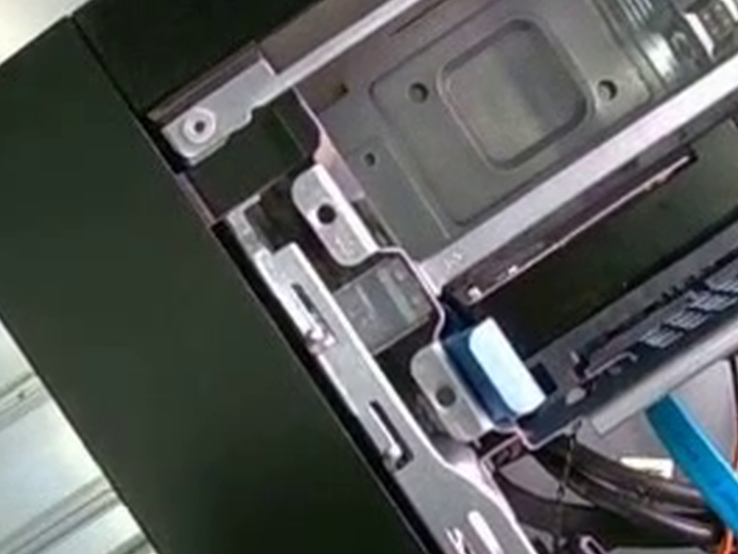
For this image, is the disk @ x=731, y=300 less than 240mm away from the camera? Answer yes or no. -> Yes
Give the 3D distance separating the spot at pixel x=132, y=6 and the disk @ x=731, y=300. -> 112mm
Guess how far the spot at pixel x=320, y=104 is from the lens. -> 336mm
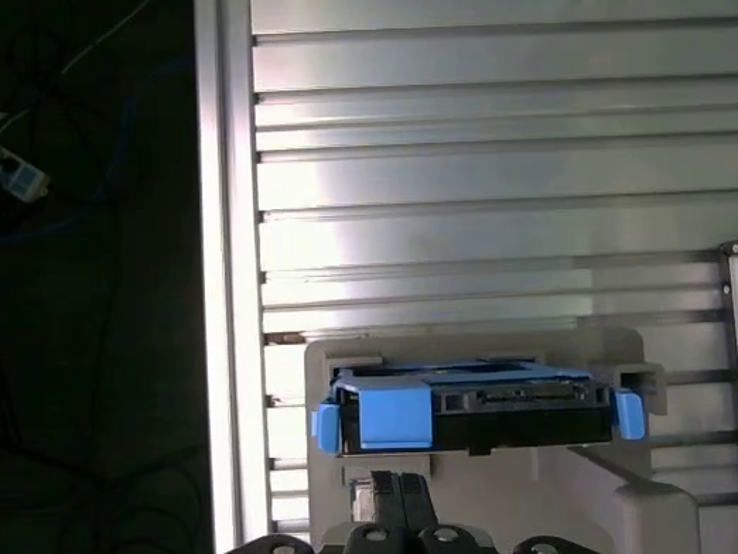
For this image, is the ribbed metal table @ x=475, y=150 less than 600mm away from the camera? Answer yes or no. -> Yes
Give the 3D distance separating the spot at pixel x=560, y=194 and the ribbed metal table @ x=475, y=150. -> 63mm
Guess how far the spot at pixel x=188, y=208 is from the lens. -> 1174mm
